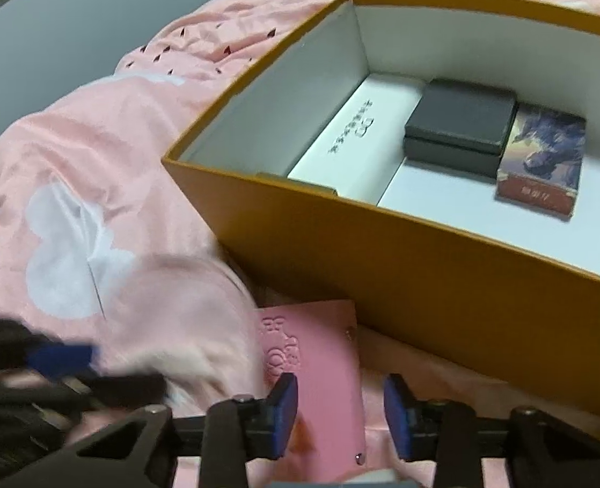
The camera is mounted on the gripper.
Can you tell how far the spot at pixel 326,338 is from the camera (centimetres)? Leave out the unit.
20.2

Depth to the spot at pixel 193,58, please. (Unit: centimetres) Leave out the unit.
48.9

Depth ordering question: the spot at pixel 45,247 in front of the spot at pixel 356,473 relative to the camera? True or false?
False

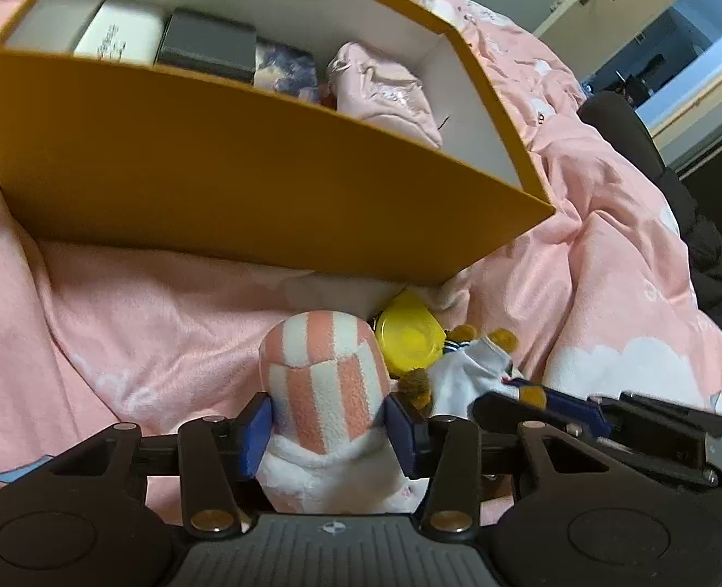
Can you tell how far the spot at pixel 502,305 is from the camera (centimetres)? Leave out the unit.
27.8

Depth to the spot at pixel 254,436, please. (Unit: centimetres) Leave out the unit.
11.0

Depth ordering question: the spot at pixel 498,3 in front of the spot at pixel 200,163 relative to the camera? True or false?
False

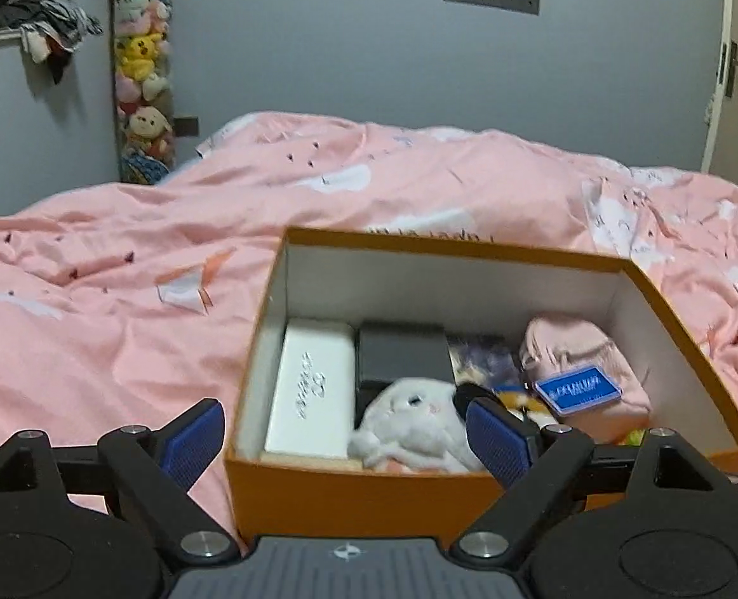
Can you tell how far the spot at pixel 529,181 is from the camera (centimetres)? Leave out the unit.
58.8

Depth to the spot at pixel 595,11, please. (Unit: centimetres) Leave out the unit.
163.0

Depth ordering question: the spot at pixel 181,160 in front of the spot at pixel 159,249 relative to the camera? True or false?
False

